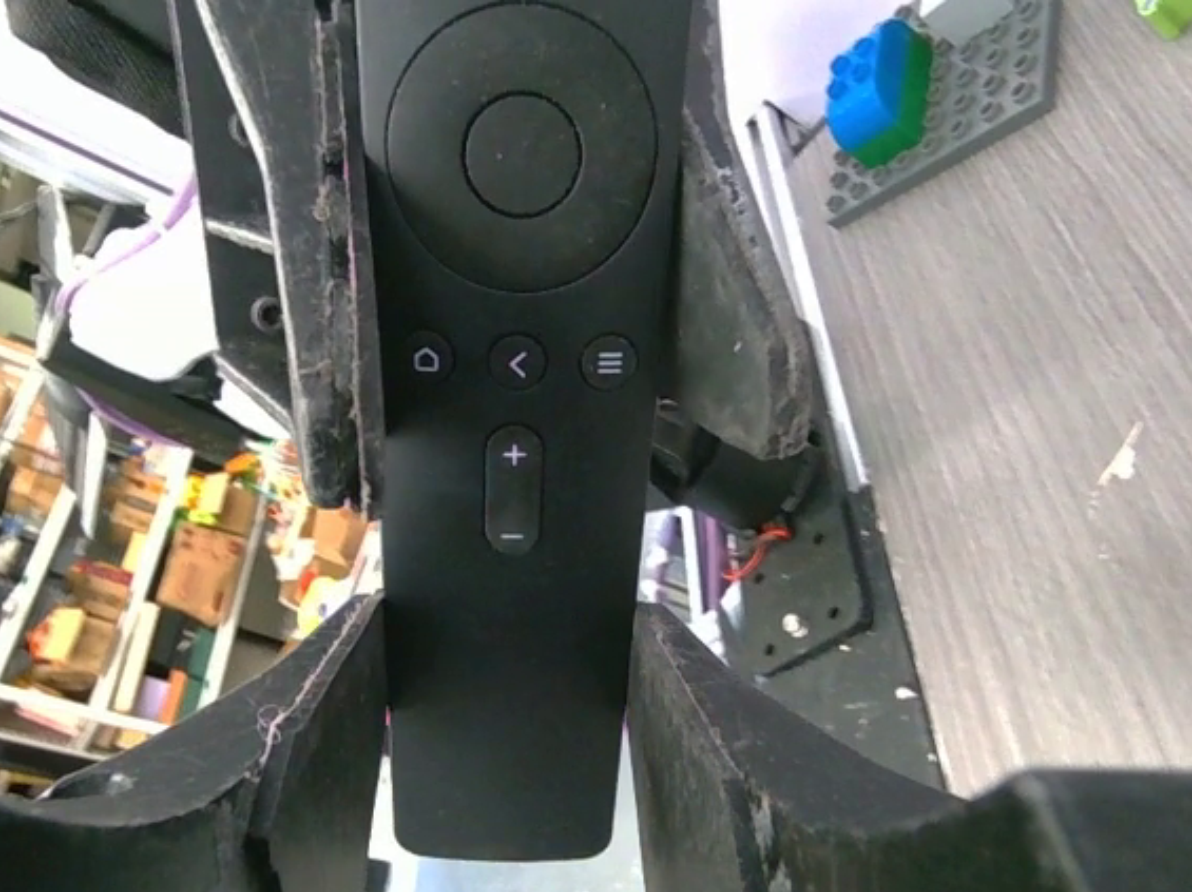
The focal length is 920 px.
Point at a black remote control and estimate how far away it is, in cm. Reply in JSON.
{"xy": [517, 93], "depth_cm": 10.8}
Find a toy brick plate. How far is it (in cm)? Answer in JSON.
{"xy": [996, 72], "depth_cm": 42.8}
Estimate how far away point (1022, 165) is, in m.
0.405
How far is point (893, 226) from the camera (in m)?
0.469
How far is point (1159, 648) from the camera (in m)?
0.285
